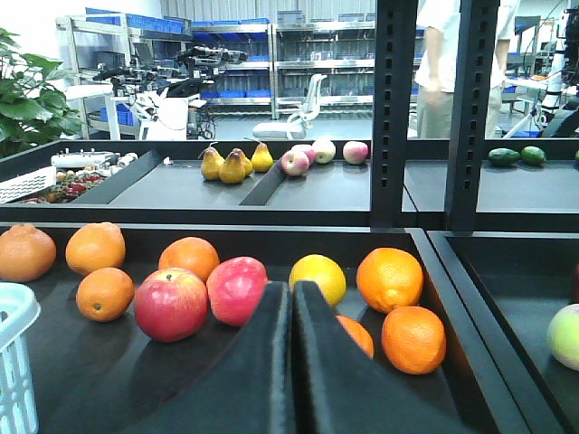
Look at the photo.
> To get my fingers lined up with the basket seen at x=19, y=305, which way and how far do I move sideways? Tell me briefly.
23.9 cm left to line up with the basket seen at x=19, y=305.
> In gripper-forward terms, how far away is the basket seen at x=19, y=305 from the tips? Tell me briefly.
Approx. 24.3 cm.
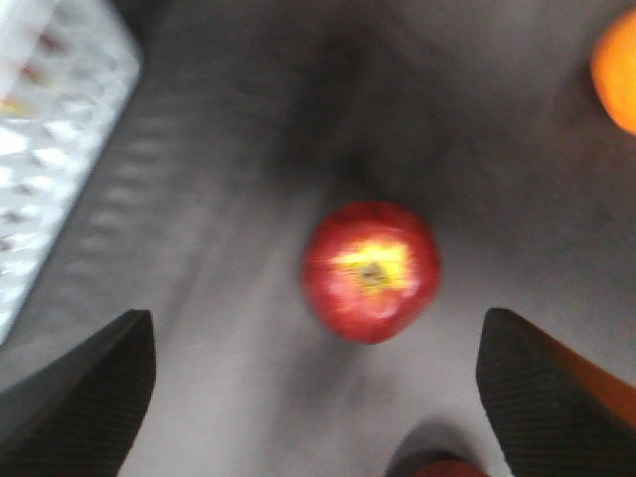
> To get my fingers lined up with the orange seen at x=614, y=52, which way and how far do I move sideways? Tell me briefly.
17.4 cm right to line up with the orange seen at x=614, y=52.
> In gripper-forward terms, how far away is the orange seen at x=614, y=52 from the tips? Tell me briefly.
Approx. 20.6 cm.
